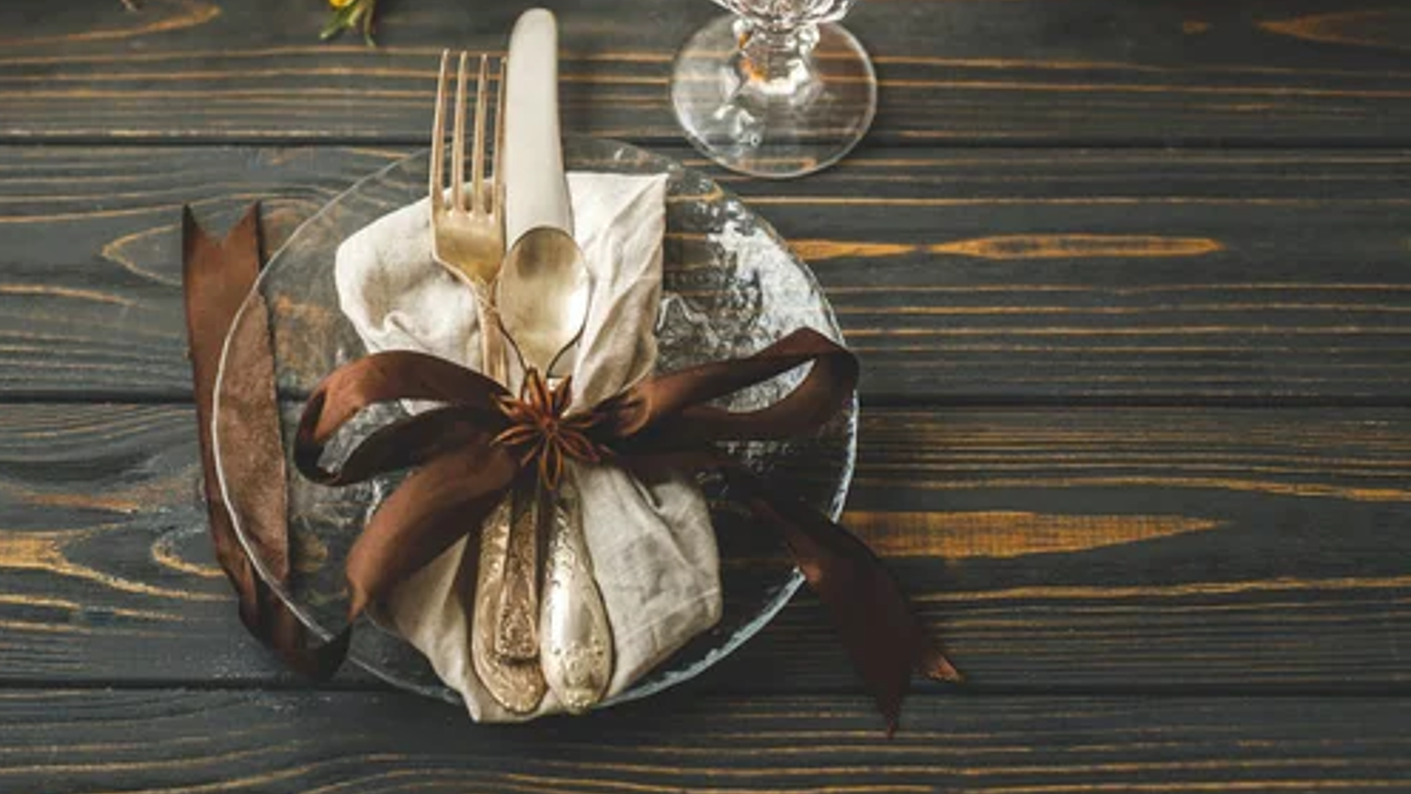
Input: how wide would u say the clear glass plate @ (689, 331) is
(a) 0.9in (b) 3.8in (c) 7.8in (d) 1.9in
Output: c
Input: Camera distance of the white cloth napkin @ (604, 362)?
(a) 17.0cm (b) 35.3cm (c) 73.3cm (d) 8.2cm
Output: c
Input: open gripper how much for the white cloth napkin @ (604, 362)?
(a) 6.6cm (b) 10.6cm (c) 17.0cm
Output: b
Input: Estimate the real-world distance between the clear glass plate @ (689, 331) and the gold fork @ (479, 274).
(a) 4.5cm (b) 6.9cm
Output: b
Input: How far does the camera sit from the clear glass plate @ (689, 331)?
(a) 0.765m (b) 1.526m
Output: a
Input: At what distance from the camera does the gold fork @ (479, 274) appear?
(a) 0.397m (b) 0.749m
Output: b
